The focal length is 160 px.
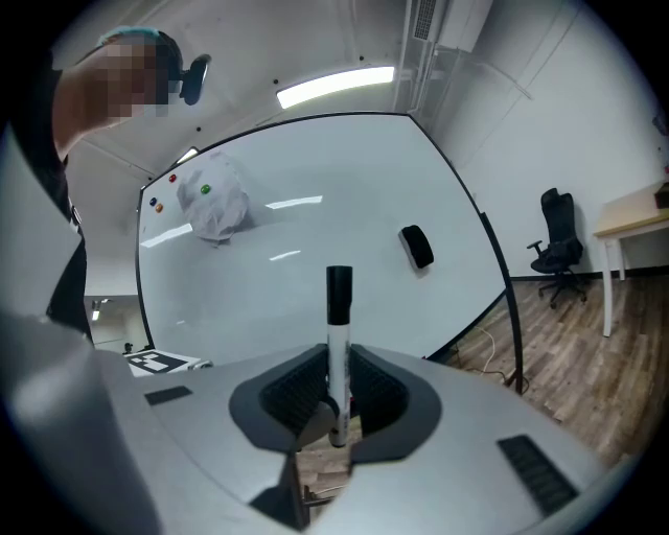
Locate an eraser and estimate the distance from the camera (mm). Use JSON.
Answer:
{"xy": [418, 246], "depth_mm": 377}

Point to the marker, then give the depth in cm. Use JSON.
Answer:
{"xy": [338, 335], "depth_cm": 10.6}

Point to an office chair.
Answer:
(560, 241)

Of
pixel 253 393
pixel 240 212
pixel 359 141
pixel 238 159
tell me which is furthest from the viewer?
pixel 359 141

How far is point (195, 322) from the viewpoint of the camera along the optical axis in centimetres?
30.3

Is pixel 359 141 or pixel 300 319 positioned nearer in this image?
pixel 300 319

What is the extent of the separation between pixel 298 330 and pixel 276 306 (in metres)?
0.074

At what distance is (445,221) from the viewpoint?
17.67 inches

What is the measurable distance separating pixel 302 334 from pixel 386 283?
0.771 ft

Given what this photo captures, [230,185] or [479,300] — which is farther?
[479,300]

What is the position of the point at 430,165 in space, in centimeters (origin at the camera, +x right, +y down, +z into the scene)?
(35.3, -38.7, 49.0)

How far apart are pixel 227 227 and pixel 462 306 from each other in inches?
27.59

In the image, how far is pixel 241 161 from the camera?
39.4 cm

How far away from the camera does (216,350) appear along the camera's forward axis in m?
0.300

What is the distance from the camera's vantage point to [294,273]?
1.178 ft

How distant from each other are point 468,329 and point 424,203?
16.86 inches

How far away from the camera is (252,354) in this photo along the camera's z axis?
312mm

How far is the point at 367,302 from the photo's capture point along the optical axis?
0.369 m

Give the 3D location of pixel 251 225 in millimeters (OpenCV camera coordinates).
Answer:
(-220, -106, 365)

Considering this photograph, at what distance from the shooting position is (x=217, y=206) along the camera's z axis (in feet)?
1.166
